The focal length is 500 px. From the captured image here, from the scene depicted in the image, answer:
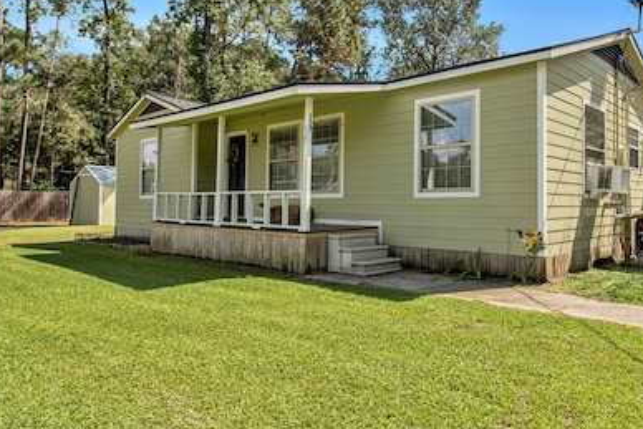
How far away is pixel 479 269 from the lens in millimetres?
7150

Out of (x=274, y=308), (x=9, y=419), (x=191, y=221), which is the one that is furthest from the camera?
(x=191, y=221)

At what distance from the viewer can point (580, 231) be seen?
756cm

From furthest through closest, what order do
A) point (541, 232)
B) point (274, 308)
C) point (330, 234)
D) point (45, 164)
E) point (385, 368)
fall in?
point (45, 164) → point (330, 234) → point (541, 232) → point (274, 308) → point (385, 368)

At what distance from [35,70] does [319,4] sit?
1562 centimetres

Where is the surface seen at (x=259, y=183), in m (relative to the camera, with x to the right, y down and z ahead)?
(-1.29, -0.69, 11.05)

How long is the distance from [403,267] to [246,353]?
465 cm

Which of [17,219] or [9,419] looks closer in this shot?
[9,419]

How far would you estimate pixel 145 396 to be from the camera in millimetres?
3152

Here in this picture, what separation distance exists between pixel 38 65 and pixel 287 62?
13071mm

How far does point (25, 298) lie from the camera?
614cm

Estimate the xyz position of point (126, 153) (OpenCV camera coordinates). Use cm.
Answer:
(-527, -170, 1453)

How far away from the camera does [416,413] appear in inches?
108

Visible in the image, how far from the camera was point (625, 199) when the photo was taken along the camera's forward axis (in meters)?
9.11

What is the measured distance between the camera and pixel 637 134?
9.89 meters

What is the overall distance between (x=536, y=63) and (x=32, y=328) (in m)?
6.55

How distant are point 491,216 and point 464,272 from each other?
0.93 m

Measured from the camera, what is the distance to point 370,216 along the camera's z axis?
8.73 metres

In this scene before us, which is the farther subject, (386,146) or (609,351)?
(386,146)

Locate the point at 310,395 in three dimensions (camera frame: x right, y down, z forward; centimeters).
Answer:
(-5, 108, 306)

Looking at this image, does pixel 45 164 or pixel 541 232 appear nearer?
pixel 541 232

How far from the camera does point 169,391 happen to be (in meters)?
3.22

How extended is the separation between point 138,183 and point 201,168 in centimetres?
261
